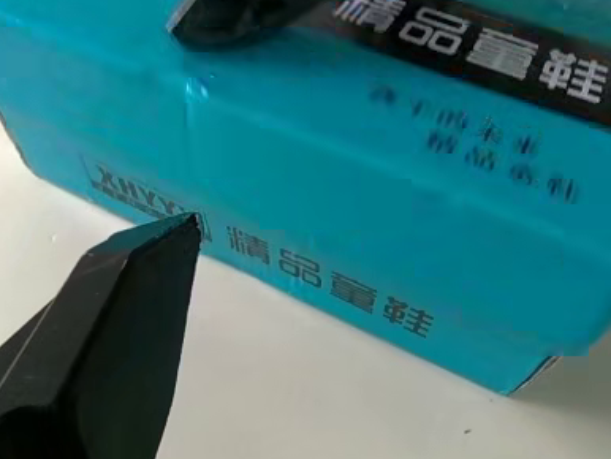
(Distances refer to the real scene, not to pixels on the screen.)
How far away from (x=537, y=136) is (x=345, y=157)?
5.0 cm

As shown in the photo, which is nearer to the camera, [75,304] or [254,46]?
[75,304]

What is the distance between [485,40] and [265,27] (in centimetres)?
6.4

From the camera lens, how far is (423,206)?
150 mm

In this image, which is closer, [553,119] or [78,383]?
[78,383]

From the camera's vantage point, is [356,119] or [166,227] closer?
[166,227]

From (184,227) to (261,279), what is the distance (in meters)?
0.133

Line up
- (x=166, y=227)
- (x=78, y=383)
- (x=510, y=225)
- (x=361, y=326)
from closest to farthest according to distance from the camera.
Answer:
1. (x=78, y=383)
2. (x=166, y=227)
3. (x=510, y=225)
4. (x=361, y=326)

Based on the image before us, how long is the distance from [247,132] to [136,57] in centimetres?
3.6

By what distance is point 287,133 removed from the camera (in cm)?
15.6

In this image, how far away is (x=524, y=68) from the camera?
0.561 ft

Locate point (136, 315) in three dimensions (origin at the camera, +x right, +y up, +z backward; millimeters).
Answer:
(-20, -10, -78)

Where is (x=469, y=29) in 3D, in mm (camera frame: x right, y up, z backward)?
(49, 60, -181)

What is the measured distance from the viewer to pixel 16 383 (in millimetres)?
64

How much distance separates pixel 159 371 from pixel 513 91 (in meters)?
0.124

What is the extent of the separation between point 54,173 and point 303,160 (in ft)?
0.425

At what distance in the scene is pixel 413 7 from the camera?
0.186 m

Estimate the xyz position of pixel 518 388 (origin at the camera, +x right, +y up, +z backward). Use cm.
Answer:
(7.5, -5.6, -21.4)

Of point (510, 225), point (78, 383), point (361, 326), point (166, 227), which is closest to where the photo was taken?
point (78, 383)

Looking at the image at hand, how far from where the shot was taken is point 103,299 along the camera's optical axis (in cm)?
7.2

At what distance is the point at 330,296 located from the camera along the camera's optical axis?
213 millimetres

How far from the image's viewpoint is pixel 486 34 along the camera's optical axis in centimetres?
18.0

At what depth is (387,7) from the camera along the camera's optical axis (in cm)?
18.5
